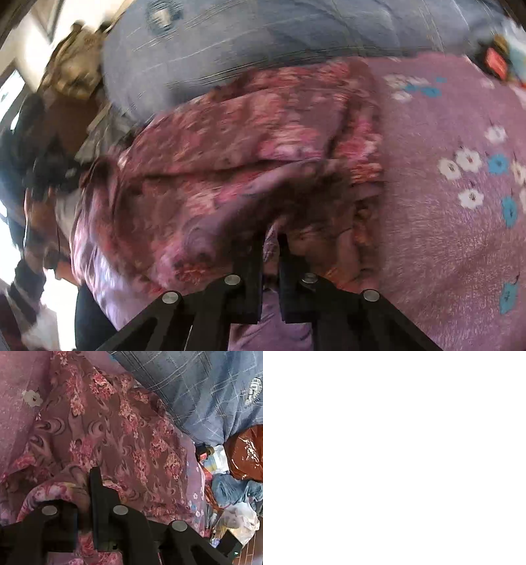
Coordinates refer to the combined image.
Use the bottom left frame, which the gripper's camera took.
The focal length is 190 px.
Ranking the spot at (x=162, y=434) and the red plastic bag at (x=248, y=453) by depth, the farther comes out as the red plastic bag at (x=248, y=453).
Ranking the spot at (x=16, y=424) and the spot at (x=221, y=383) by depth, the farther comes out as the spot at (x=221, y=383).
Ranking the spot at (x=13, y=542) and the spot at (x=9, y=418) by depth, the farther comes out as the spot at (x=9, y=418).
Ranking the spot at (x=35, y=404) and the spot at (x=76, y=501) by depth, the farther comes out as the spot at (x=35, y=404).
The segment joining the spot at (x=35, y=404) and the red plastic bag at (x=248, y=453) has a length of 0.823 m.
